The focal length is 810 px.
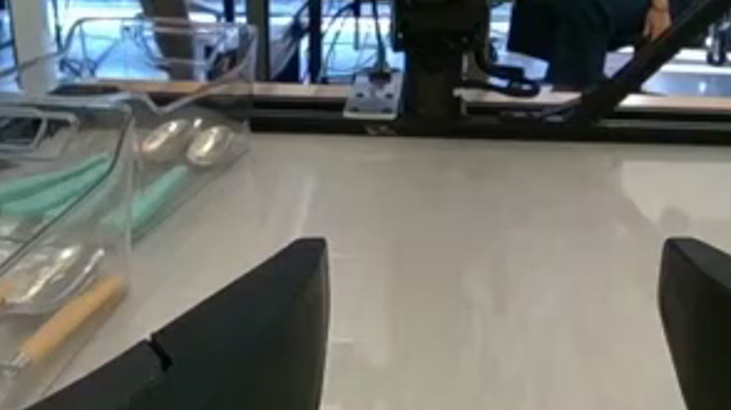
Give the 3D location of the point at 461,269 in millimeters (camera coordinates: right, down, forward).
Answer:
(62, 41, 523)

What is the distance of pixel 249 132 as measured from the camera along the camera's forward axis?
752 millimetres

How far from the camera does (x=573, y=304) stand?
483 mm

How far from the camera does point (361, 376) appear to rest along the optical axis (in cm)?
42.0

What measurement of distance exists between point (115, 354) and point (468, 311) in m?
0.195

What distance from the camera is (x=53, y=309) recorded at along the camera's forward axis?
0.464 m

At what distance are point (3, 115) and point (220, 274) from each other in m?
0.181

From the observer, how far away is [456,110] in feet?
2.524

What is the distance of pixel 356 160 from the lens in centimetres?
70.6

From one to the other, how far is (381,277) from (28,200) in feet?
0.829

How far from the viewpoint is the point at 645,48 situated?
72.9 cm

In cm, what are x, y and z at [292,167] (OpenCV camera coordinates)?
(-6.1, -3.2, 68.6)

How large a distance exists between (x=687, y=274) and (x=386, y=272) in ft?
1.400

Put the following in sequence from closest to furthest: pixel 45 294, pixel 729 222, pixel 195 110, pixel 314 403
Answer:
pixel 314 403 → pixel 45 294 → pixel 729 222 → pixel 195 110

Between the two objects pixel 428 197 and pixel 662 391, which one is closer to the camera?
pixel 662 391

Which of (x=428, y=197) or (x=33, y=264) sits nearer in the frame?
(x=33, y=264)

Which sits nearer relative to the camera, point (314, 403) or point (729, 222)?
point (314, 403)

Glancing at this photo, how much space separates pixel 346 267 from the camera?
1.729 feet

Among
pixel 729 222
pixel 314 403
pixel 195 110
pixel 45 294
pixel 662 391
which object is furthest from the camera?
pixel 195 110

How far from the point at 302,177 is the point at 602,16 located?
1785 millimetres

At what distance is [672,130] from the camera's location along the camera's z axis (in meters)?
0.744

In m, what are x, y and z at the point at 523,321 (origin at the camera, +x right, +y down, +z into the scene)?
(0.091, 0.067, 0.466)

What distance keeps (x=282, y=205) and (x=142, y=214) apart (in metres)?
0.101
